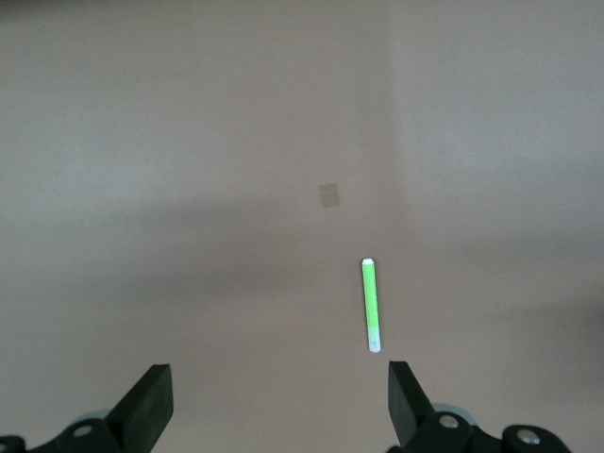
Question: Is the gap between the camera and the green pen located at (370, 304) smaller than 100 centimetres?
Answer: Yes

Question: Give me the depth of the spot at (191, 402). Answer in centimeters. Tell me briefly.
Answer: Depth: 54.7 centimetres.

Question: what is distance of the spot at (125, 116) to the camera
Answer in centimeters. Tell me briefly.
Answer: The depth is 48.1 centimetres.

